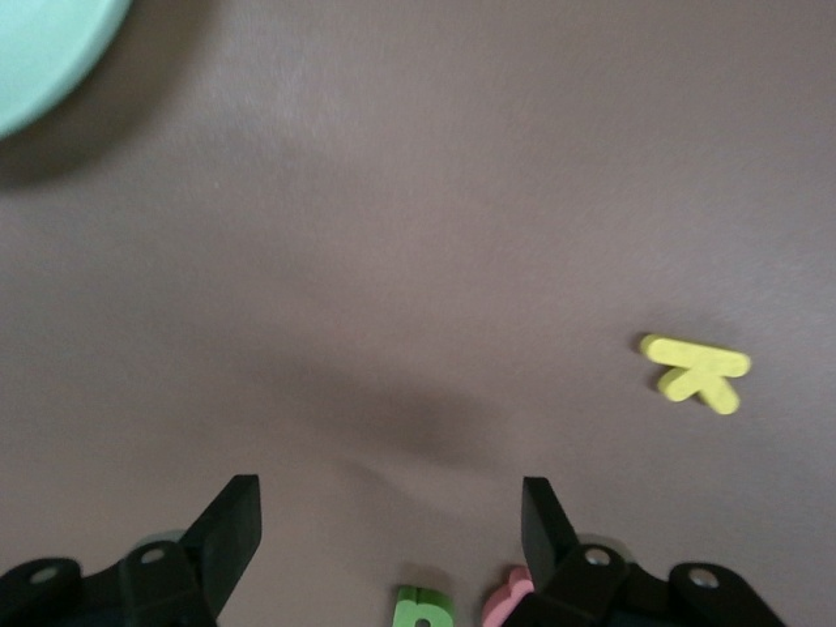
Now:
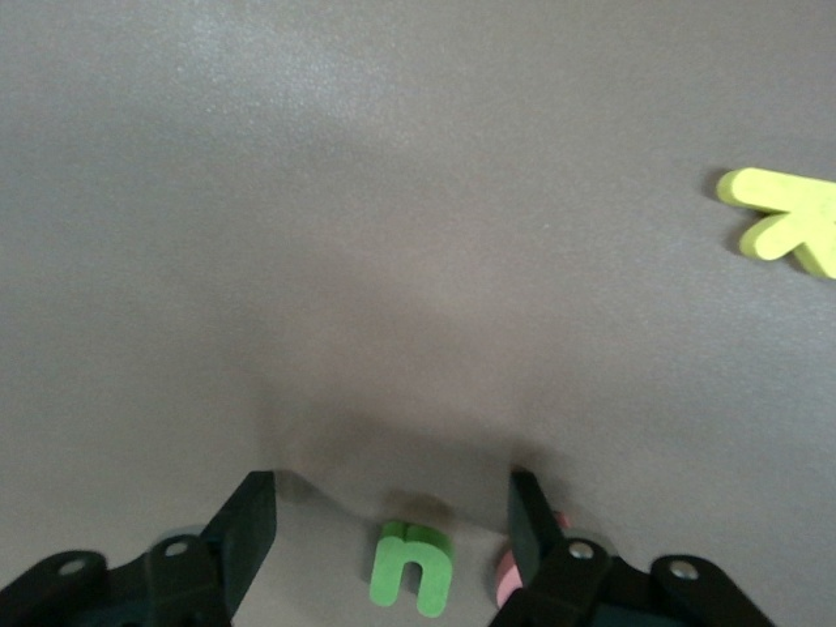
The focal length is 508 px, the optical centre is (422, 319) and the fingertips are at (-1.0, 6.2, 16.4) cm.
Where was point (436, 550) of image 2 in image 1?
[441, 610]
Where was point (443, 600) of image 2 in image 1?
out of view
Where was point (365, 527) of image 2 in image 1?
[385, 591]
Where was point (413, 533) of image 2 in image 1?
[423, 596]
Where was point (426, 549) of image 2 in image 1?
[433, 609]
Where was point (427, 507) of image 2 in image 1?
[433, 575]
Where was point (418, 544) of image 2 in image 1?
[427, 605]
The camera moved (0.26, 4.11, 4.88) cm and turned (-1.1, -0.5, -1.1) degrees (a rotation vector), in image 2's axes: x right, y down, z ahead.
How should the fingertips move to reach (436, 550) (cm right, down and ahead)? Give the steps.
Same point in image 1: (441, 610)
Lens distortion: small
With the camera's turn undone = (441, 610) rotated by (1.1, 0.5, 1.1) degrees = (440, 598)
Disparity in y = 598 - 550 = 48 px
Pixels from centre = 598 - 319 = 279 px
Depth = (focal length * move down - pixels from centre * move ahead) / disparity = (508 * 4.11 - 279 * 4.88) / 48 = (2087.88 - 1361.52) / 48 = 726.36 / 48 = 15.1 cm
Right of the camera = (x - centre x) * depth / focal length = (436 - 422) * 15.1 / 508 = 0.4 cm
Down from the camera = (y - centre y) * depth / focal length = (550 - 319) * 15.1 / 508 = 6.9 cm
From the fingertips = (right, down, depth) - fingertips = (0.4, 6.9, 15.1) - (-1.0, 6.2, 16.4) = (1.4, 0.7, -1.3) cm
Between the fingers? yes
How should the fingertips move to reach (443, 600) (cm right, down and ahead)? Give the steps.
Same point in image 1: out of view, so can't triangulate
Depth by eye: about 14.9 cm
Right of the camera = (x - centre x) * depth / focal length = (443 - 422) * 14.9 / 508 = 0.6 cm
Down from the camera = (y - centre y) * depth / focal length = (600 - 319) * 14.9 / 508 = 8.2 cm
From the fingertips = (right, down, depth) - fingertips = (0.6, 8.2, 14.9) - (-1.0, 6.2, 16.4) = (1.6, 2.0, -1.5) cm
Between the fingers? no
